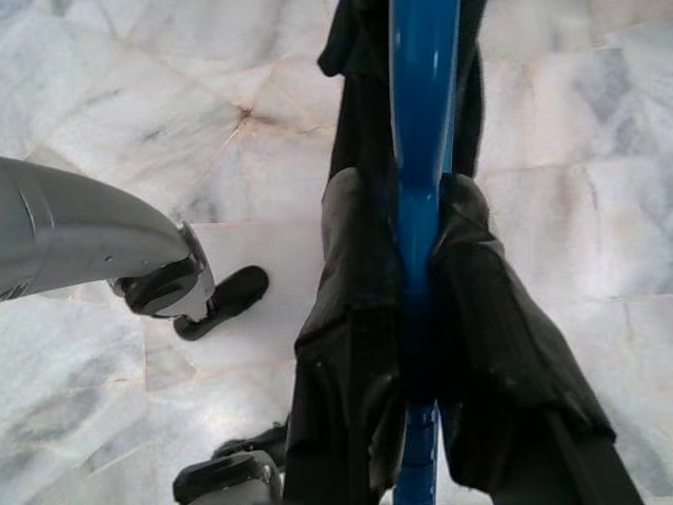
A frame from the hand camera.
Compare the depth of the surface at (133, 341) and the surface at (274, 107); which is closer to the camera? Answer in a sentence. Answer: The surface at (133, 341) is nearer the lens.
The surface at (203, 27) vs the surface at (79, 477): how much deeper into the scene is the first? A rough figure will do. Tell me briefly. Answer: by 269 millimeters
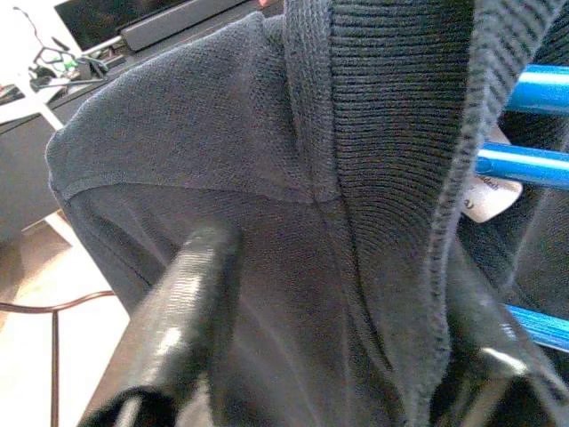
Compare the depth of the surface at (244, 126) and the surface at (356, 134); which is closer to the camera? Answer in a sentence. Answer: The surface at (356, 134) is nearer the lens.
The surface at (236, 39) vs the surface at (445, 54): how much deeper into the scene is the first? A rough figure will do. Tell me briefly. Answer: by 23 millimeters
